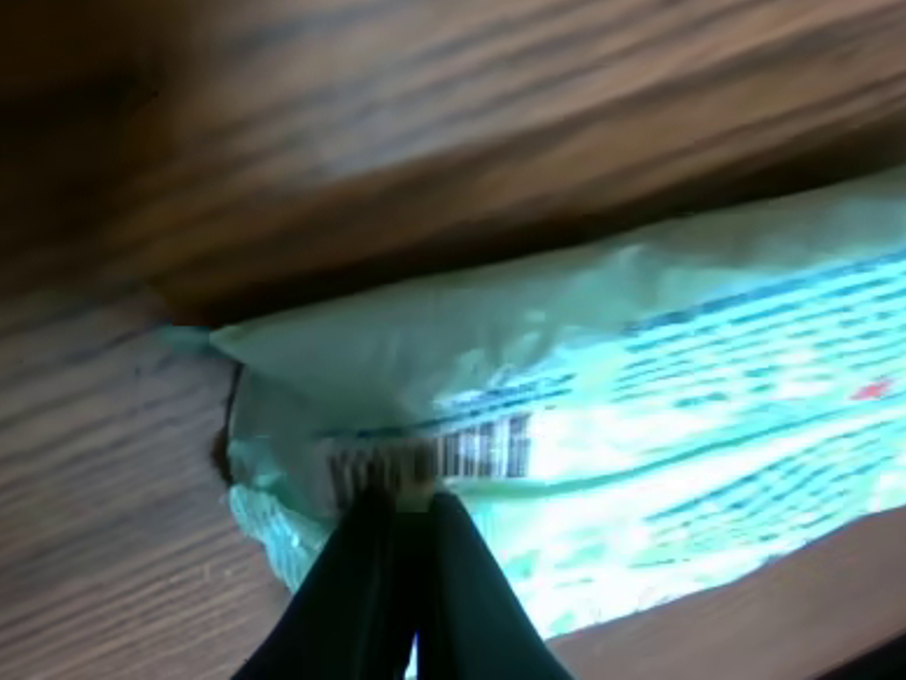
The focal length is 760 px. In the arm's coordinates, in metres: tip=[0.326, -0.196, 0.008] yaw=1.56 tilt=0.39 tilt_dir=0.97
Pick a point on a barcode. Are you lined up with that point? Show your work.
Barcode: pixel (399, 466)
Spot straight below the gripper: (354, 428)
Error right in the image: about 0.001 m
Error up in the image: about 0.010 m, ignoring height (the point only appears below the landing spot because of the viewpoint)
Image right, in the arm's axes = (cos(yaw), sin(yaw)) = (cos(1.56), sin(1.56)) = (0.011, 1.000)
Image up, in the arm's axes = (-sin(yaw), cos(yaw)) = (-1.000, 0.011)
Move = error right * image right + error up * image up = 0.001 * (0.011, 1.000) + 0.010 * (-1.000, 0.011) = (-0.010, 0.001) m
Target = tip + move = (0.326, -0.196) + (-0.010, 0.001) = (0.316, -0.195) m
Length of the move = sqrt((-0.010)^2 + 0.001^2) = 0.010 m
Lined up (within 0.02 m)? 0.010 < 0.02, so yes
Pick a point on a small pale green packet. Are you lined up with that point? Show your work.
Small pale green packet: pixel (692, 387)
Spot straight below the gripper: (354, 428)
Error right in the image: about 0.038 m
Error up in the image: about 0.015 m
Image right, in the arm's axes = (cos(yaw), sin(yaw)) = (cos(1.56), sin(1.56)) = (0.011, 1.000)
Image up, in the arm's axes = (-sin(yaw), cos(yaw)) = (-1.000, 0.011)
Move = error right * image right + error up * image up = 0.038 * (0.011, 1.000) + 0.015 * (-1.000, 0.011) = (-0.015, 0.038) m
Target = tip + move = (0.326, -0.196) + (-0.015, 0.038) = (0.311, -0.158) m
Length of the move = sqrt((-0.015)^2 + 0.038^2) = 0.041 m
Lined up (within 0.02 m)? 0.041 >= 0.02, so no
